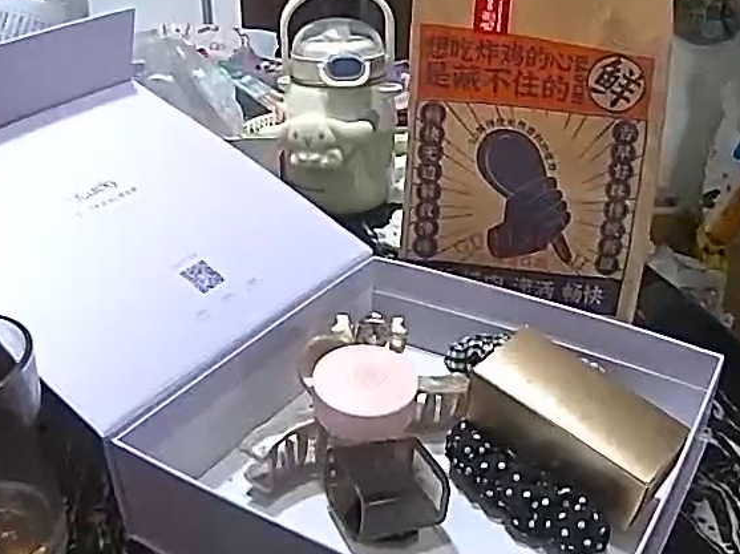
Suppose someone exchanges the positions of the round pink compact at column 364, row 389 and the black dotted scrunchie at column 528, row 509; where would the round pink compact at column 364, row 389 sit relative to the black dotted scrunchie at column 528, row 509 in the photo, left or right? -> Right
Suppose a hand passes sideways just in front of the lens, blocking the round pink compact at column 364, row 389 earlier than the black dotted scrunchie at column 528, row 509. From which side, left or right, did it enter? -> Left
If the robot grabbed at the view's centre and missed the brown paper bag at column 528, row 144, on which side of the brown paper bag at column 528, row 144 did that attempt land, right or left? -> Left
